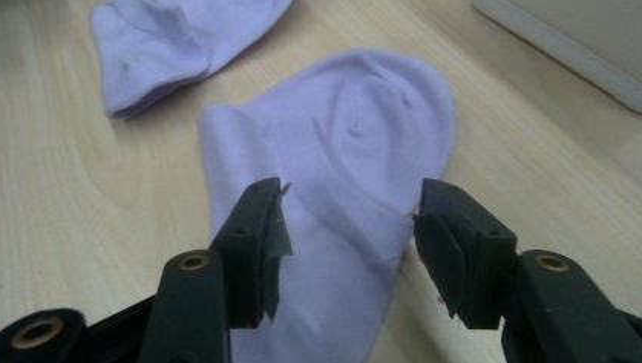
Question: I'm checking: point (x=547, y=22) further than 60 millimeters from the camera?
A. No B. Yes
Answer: B.

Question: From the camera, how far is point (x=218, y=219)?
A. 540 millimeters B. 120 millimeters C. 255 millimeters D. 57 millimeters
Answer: B.

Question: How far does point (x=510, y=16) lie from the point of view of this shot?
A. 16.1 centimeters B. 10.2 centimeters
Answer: A.

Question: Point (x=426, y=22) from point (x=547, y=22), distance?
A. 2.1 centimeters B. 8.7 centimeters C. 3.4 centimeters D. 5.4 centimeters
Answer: D.

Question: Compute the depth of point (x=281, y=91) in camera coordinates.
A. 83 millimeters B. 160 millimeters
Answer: B.

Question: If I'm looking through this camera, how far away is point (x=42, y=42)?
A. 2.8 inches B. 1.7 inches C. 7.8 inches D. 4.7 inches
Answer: C.

